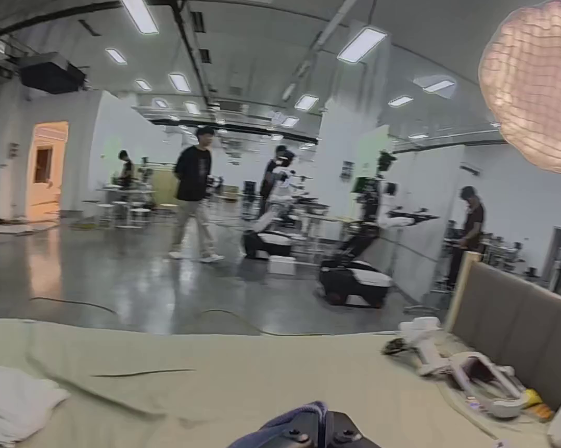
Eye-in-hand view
Operator: The surface at (229, 147) and the surface at (166, 296): which of them is farther from the lens? Reply in plain English.
Robot: That's the surface at (229, 147).
Operator: Which is more close to camera, the surface at (419, 168) or the surface at (310, 377)? Reply in plain English.
Robot: The surface at (310, 377) is nearer the lens.
Operator: Who's closer to the camera, the surface at (351, 228) or the surface at (314, 121)? Reply in plain English.
Robot: The nearer one is the surface at (351, 228).
Operator: I want to know how far the surface at (310, 377) is from the surface at (166, 296). Reply in plain English.
Robot: Somewhere around 2.0 meters.
Operator: the depth at the surface at (115, 207)? Reply in plain English.
Robot: Close to 5.5 meters.
